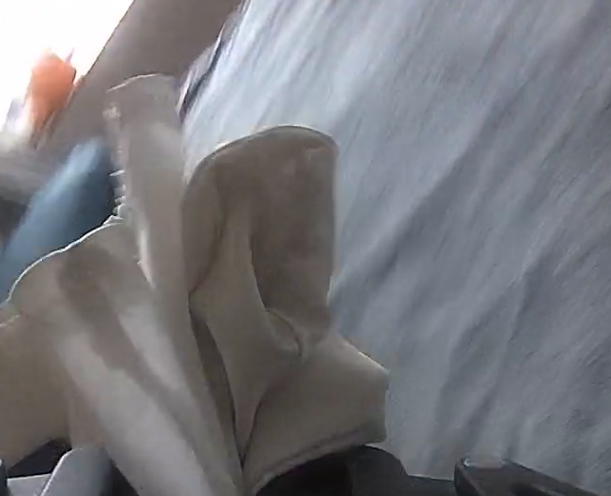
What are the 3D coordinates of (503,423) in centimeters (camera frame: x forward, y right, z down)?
(47.8, 14.1, 12.3)

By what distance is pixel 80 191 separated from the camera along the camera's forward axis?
1.484 meters

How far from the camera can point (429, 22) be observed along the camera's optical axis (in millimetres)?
780

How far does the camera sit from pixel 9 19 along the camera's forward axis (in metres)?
2.363

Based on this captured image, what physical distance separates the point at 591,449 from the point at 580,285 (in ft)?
0.384

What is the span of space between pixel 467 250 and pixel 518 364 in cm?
12.4

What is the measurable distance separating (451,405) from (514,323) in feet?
0.258

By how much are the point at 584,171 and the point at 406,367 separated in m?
0.217

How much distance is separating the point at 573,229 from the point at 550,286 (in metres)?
0.045

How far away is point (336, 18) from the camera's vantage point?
3.286ft

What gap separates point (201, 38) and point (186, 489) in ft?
6.965

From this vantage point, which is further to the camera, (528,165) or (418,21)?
(418,21)

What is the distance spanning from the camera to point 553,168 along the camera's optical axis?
0.536m

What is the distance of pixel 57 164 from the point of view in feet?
7.328

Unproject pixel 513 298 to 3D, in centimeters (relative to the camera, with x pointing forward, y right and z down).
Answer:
(51.8, 15.7, 3.8)

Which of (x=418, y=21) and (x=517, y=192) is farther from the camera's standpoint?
(x=418, y=21)

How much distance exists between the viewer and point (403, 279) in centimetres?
63.5

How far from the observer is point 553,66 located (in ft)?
1.888

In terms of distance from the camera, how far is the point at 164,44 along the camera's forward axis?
6.772 feet

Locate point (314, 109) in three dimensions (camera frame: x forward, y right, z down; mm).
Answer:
(937, 13, -184)
